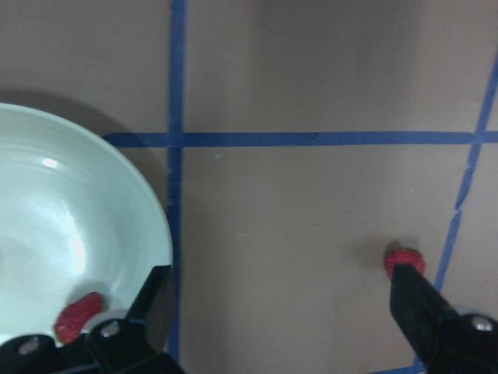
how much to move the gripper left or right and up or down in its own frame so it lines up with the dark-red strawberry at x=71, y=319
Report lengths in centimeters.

left: 13.1 centimeters, then down: 6.2 centimeters

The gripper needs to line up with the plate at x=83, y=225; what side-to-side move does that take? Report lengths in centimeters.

left: 12.6 centimeters

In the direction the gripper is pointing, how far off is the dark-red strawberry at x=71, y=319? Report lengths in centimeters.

6.1 centimeters

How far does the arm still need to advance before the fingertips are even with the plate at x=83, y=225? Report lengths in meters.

0.078 meters

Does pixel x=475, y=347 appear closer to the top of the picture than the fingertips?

no

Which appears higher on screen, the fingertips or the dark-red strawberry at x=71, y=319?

the fingertips

